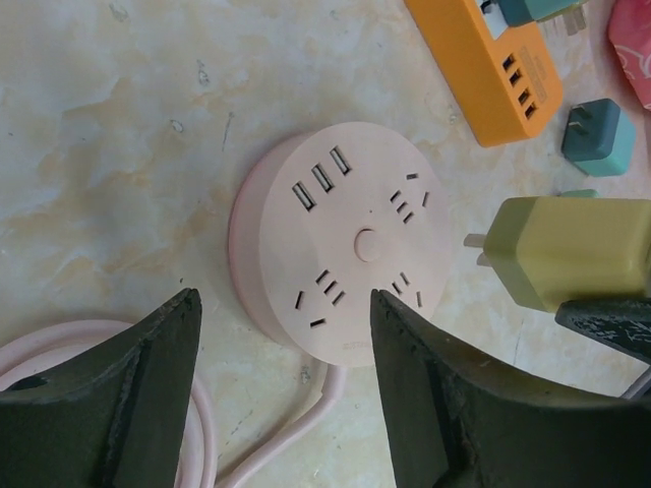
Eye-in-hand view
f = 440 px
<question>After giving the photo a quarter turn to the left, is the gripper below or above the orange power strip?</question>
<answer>below</answer>
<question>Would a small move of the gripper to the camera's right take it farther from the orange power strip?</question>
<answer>no</answer>
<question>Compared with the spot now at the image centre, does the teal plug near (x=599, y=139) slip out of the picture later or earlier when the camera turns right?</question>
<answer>later</answer>
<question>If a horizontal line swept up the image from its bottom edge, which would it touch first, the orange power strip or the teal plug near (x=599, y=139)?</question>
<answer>the teal plug</answer>
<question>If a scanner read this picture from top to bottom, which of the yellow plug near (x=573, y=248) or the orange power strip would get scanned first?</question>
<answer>the orange power strip</answer>
